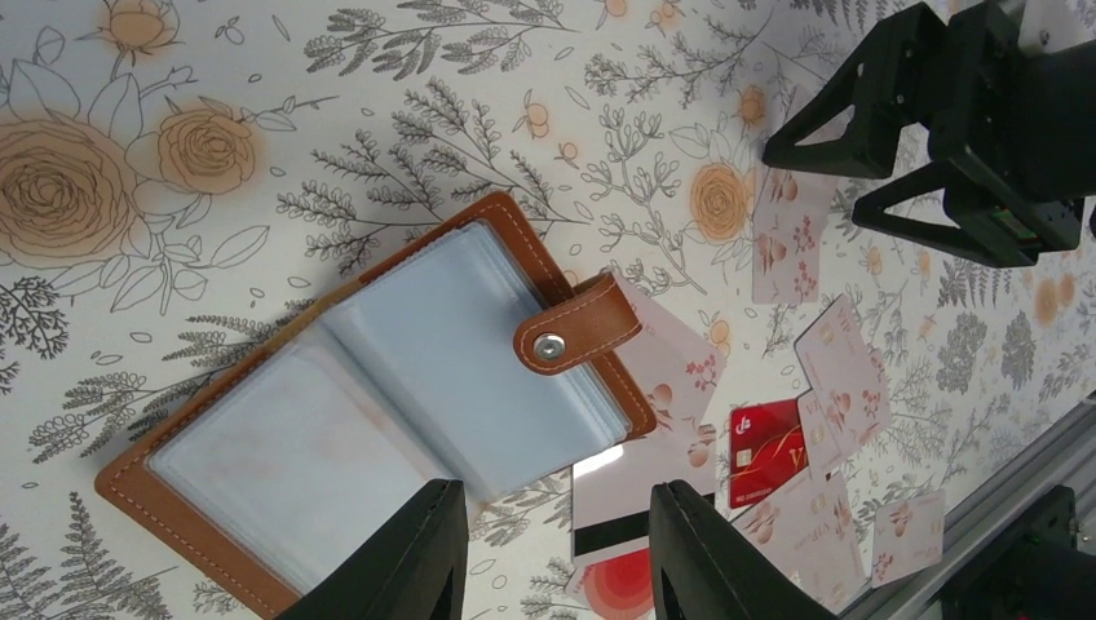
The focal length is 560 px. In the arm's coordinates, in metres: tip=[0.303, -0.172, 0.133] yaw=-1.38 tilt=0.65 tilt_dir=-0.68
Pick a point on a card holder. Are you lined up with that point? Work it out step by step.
Card holder: pixel (405, 390)
Spot straight below the gripper: (397, 399)
Gap right in the image: about 0.003 m
Gap up in the image: about 0.004 m
Image right, in the arm's axes = (cos(yaw), sin(yaw)) = (cos(-1.38), sin(-1.38)) = (0.190, -0.982)
Image up, in the arm's axes = (-sin(yaw), cos(yaw)) = (0.982, 0.190)
Move = gap right * image right + gap up * image up = 0.003 * (0.190, -0.982) + 0.004 * (0.982, 0.190) = (0.004, -0.002) m
Goal = tip + move = (0.303, -0.172) + (0.004, -0.002) = (0.307, -0.174) m
Length of the move = sqrt(0.004^2 + (-0.002)^2) = 0.004 m
Lined up (within 0.02 m)? 0.004 < 0.02, so yes
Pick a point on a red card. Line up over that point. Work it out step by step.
Red card: pixel (767, 433)
Spot straight below the gripper: (397, 399)
Gap right in the image: about 0.204 m
Gap up in the image: about -0.044 m
Image right, in the arm's axes = (cos(yaw), sin(yaw)) = (cos(-1.38), sin(-1.38)) = (0.190, -0.982)
Image up, in the arm's axes = (-sin(yaw), cos(yaw)) = (0.982, 0.190)
Move = gap right * image right + gap up * image up = 0.204 * (0.190, -0.982) + (-0.044) * (0.982, 0.190) = (-0.004, -0.209) m
Goal = tip + move = (0.303, -0.172) + (-0.004, -0.209) = (0.299, -0.381) m
Length of the move = sqrt((-0.004)^2 + (-0.209)^2) = 0.209 m
Lined up already (within 0.02 m)? 0.209 >= 0.02, so no
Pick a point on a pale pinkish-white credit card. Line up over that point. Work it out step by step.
Pale pinkish-white credit card: pixel (847, 377)
Spot straight below the gripper: (397, 399)
Gap right in the image: about 0.274 m
Gap up in the image: about -0.018 m (as if seen from straight overhead; perspective puts the point's pixel above the landing spot)
Image right, in the arm's axes = (cos(yaw), sin(yaw)) = (cos(-1.38), sin(-1.38)) = (0.190, -0.982)
Image up, in the arm's axes = (-sin(yaw), cos(yaw)) = (0.982, 0.190)
Move = gap right * image right + gap up * image up = 0.274 * (0.190, -0.982) + (-0.018) * (0.982, 0.190) = (0.034, -0.272) m
Goal = tip + move = (0.303, -0.172) + (0.034, -0.272) = (0.337, -0.444) m
Length of the move = sqrt(0.034^2 + (-0.272)^2) = 0.274 m
Lined up already (within 0.02 m)? 0.274 >= 0.02, so no
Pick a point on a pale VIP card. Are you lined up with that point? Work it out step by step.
Pale VIP card: pixel (907, 548)
Spot straight below the gripper: (397, 399)
Gap right in the image: about 0.352 m
Gap up in the image: about -0.145 m
Image right, in the arm's axes = (cos(yaw), sin(yaw)) = (cos(-1.38), sin(-1.38)) = (0.190, -0.982)
Image up, in the arm's axes = (-sin(yaw), cos(yaw)) = (0.982, 0.190)
Move = gap right * image right + gap up * image up = 0.352 * (0.190, -0.982) + (-0.145) * (0.982, 0.190) = (-0.076, -0.373) m
Goal = tip + move = (0.303, -0.172) + (-0.076, -0.373) = (0.227, -0.545) m
Length of the move = sqrt((-0.076)^2 + (-0.373)^2) = 0.381 m
Lined up (within 0.02 m)? 0.381 >= 0.02, so no
